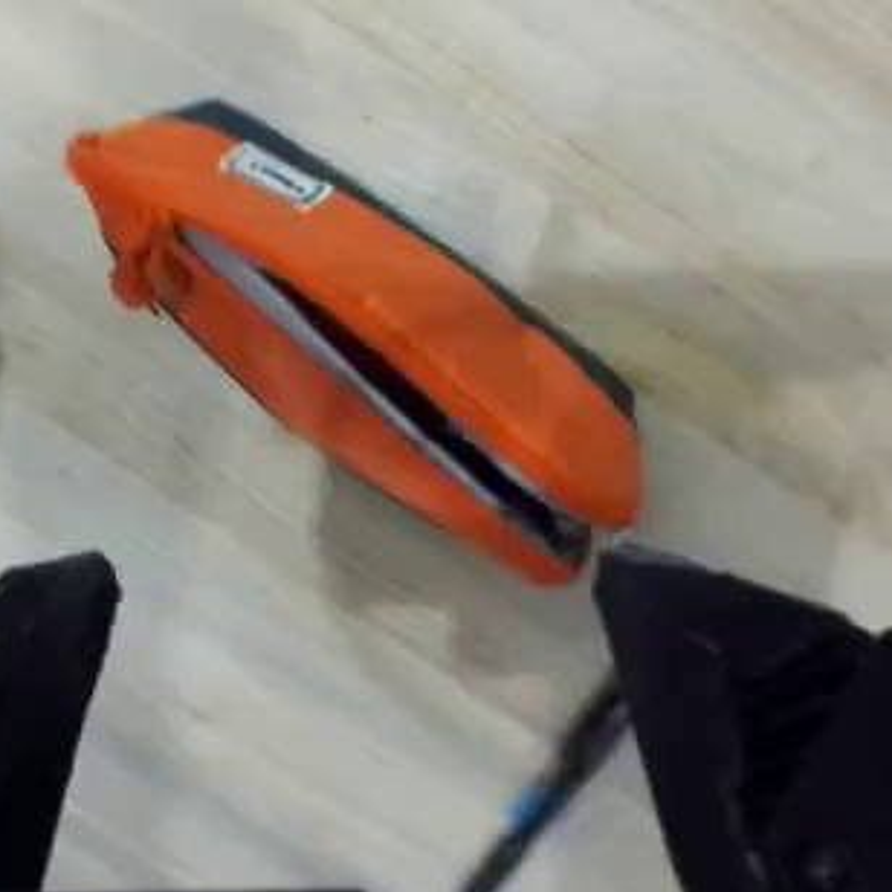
the bag z distance from camera:
32.1 cm
width of the bag:
8.6 cm
the bag length:
22.6 cm
